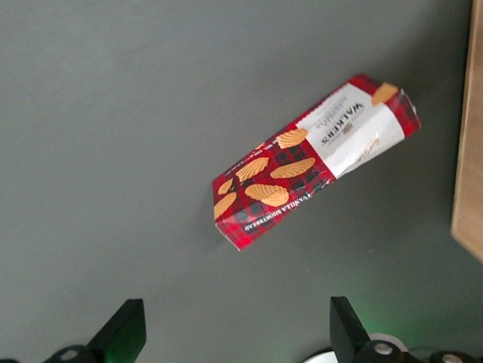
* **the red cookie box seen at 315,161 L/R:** Right.
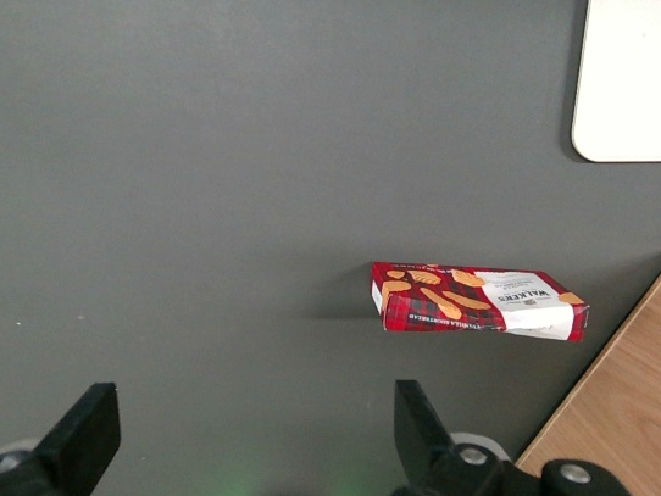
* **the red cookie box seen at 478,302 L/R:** Right.
